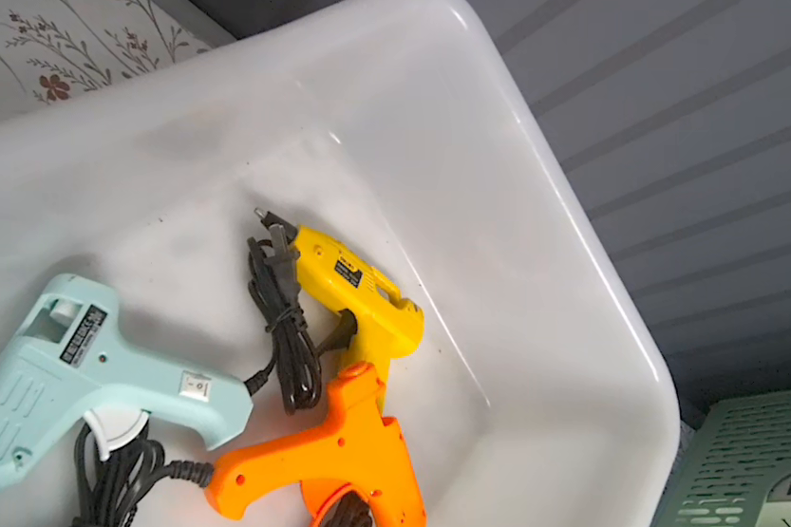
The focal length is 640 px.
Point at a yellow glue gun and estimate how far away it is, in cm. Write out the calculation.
Pixel: (341, 281)
Edges: (293, 245), (400, 357)
Span in pixels = √((400 − 293)² + (357 − 245)²) = 155 px
Actual span ≈ 9.8 cm
Depth = focal length × actual span ÷ span in pixels = 640 × 9.8 ÷ 155 = 40.5 cm
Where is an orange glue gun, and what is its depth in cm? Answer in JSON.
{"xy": [348, 455], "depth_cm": 33.8}
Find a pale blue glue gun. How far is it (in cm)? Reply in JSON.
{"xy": [69, 376], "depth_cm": 28.0}
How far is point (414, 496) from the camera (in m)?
0.356
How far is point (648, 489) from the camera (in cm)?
35.9
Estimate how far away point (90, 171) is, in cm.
23.7
